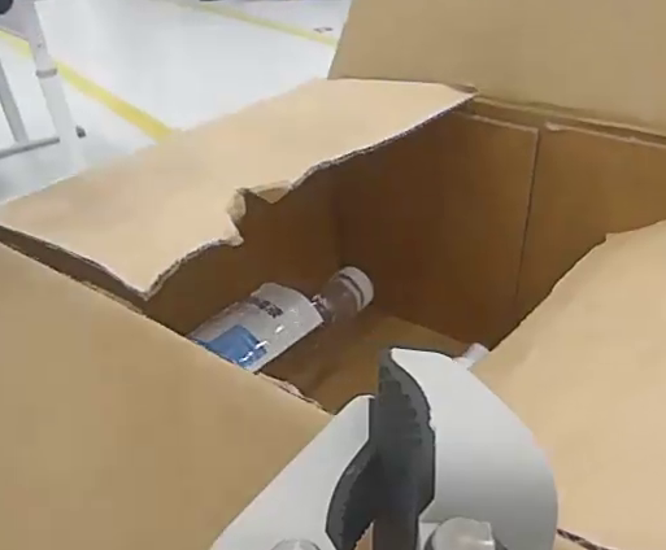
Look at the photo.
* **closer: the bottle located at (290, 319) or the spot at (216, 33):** The bottle located at (290, 319).
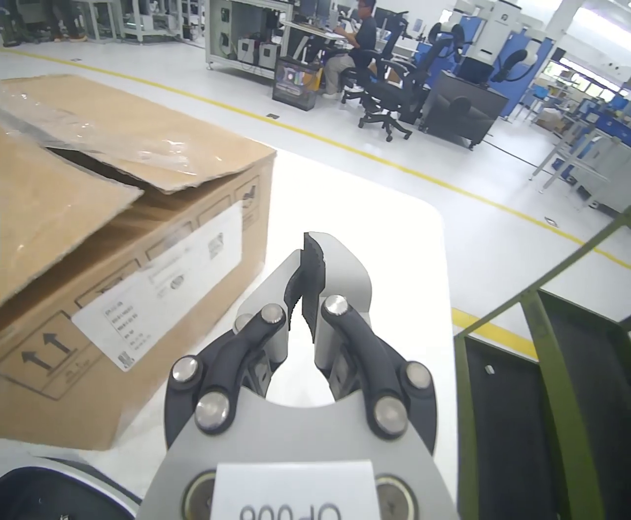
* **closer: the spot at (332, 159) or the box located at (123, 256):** The box located at (123, 256).
